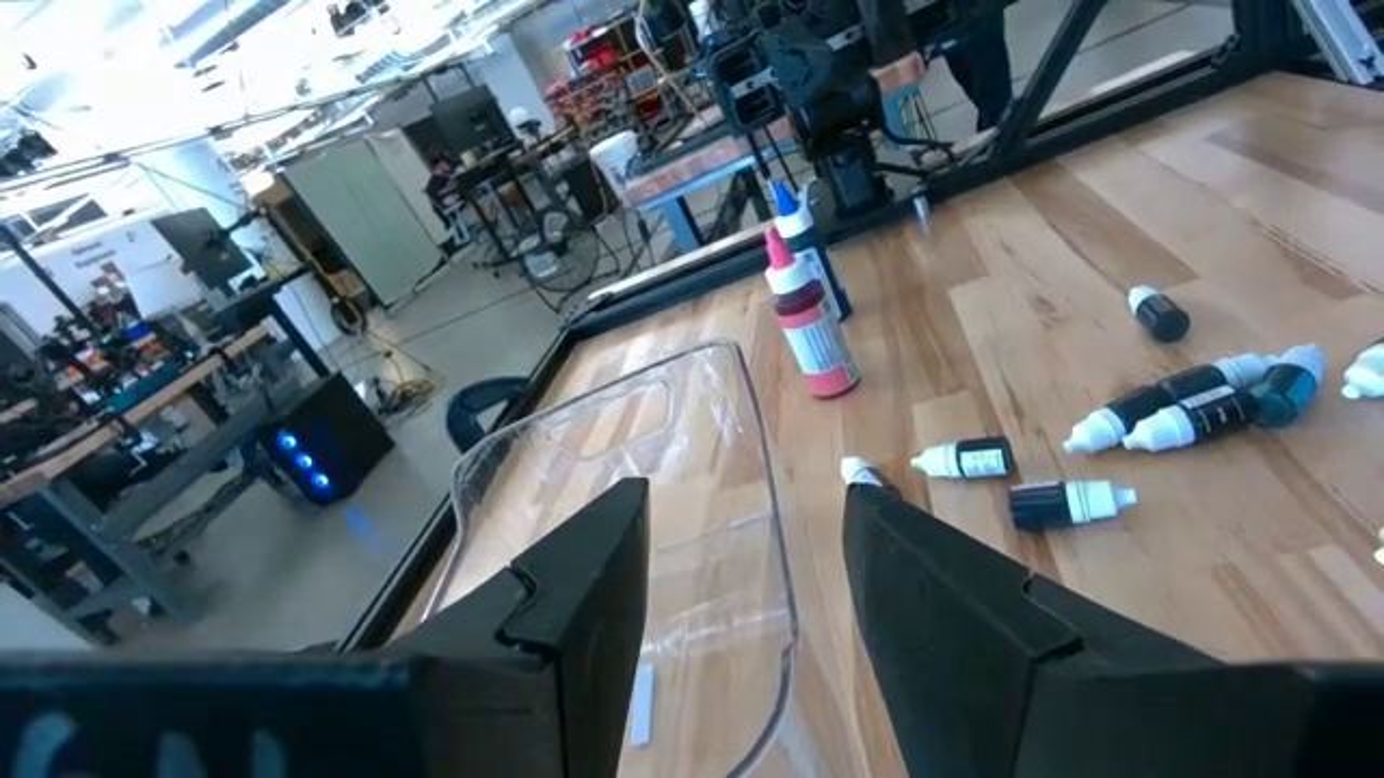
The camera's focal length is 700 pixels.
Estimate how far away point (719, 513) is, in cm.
43.9
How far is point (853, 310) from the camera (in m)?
0.598
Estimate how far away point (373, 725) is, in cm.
3.5
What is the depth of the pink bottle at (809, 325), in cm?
47.4
